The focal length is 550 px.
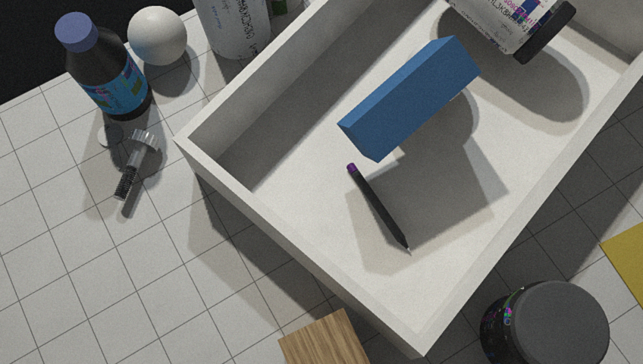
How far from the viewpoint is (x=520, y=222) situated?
16.41 inches

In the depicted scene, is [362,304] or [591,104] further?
[591,104]

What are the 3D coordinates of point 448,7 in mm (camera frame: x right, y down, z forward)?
(133, -182, 570)

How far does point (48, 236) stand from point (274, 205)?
210 mm

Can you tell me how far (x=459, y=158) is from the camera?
1.683ft

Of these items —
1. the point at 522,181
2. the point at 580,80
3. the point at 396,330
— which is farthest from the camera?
the point at 580,80

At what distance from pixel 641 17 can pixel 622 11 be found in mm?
18

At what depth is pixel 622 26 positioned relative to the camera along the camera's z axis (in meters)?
0.53

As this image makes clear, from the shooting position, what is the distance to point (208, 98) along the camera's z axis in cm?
54.6

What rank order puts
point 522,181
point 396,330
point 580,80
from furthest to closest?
point 580,80 → point 522,181 → point 396,330

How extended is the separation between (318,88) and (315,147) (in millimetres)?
64

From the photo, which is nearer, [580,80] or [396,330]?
[396,330]

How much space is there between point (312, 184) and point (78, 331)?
9.48 inches

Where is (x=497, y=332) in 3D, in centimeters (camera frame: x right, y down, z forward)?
(13.0, 11.1, 40.4)

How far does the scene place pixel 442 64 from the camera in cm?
42.8

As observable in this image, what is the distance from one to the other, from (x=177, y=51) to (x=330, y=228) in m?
0.23

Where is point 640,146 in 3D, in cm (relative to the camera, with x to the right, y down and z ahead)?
(30.1, -3.3, 51.5)

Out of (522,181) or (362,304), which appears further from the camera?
(522,181)

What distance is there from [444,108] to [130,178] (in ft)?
1.00

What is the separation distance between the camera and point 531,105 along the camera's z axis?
1.737 ft

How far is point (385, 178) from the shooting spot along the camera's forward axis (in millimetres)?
508

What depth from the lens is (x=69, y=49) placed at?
44.4 cm

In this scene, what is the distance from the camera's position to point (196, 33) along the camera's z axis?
0.57 metres
